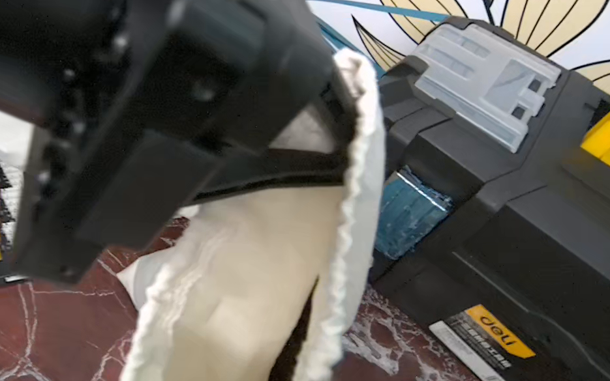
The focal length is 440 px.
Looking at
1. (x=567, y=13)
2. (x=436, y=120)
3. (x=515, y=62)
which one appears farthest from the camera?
(x=567, y=13)

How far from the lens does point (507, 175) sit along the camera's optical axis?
1.133ft

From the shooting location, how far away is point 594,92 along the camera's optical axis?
434 millimetres

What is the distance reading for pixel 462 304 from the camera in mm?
409

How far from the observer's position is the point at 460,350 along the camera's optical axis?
44.3 centimetres

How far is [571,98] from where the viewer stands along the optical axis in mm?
418

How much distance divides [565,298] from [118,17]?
365 mm

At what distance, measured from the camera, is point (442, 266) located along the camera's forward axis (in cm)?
39.2

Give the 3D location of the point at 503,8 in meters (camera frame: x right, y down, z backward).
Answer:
(0.196, -0.177, -0.511)

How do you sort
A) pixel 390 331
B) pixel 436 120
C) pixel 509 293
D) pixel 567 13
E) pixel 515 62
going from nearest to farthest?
1. pixel 436 120
2. pixel 509 293
3. pixel 515 62
4. pixel 390 331
5. pixel 567 13

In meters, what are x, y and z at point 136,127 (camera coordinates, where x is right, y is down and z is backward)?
(-0.024, -0.009, -0.060)

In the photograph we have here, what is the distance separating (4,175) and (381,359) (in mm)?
384

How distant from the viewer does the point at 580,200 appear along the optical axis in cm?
34.9

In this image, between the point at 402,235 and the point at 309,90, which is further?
the point at 402,235

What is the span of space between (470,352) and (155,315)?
0.368 m

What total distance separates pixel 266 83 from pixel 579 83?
0.440 m

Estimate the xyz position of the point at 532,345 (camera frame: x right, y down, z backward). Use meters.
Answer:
(0.164, 0.109, -0.393)

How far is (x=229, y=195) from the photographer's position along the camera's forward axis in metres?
0.128

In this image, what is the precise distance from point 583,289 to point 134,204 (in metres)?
0.351

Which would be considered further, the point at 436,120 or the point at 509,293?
the point at 509,293

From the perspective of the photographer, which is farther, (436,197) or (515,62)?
(515,62)

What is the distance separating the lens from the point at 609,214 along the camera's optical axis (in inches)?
13.83

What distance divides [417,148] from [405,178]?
24mm
